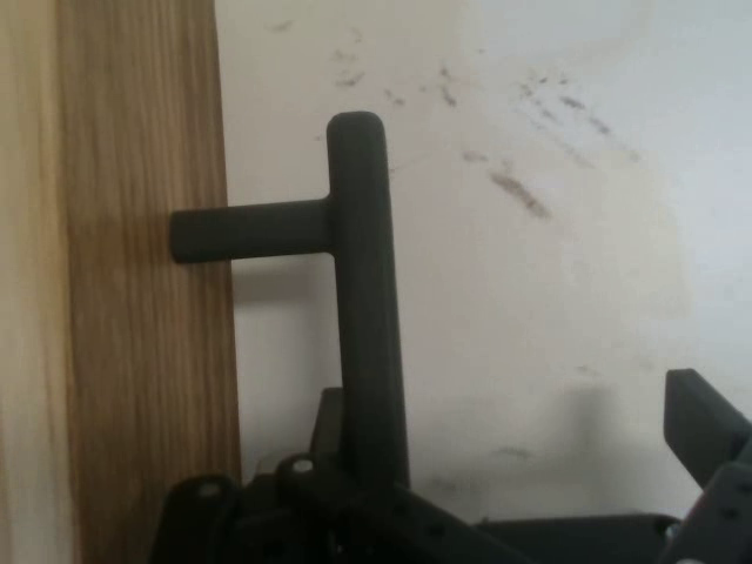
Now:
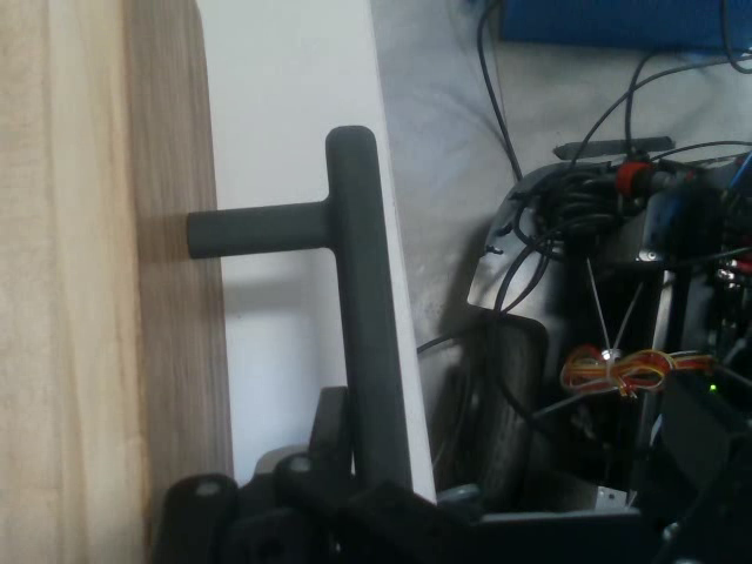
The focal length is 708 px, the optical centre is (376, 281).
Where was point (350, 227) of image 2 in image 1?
moved
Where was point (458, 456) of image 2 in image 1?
out of view
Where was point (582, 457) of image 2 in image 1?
out of view
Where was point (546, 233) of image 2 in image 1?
out of view
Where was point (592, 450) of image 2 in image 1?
out of view
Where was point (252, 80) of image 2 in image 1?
out of view
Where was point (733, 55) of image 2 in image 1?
out of view
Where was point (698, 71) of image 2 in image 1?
out of view
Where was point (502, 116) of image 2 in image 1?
out of view
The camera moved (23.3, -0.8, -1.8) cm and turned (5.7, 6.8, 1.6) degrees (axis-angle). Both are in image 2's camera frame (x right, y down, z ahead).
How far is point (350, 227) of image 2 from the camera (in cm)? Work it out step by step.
Match in image 1: it moved, so can't triangulate
Depth by eye ≈ 17.5 cm
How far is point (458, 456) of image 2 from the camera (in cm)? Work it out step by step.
Match in image 1: out of view, so can't triangulate
Depth by eye ≈ 67.6 cm
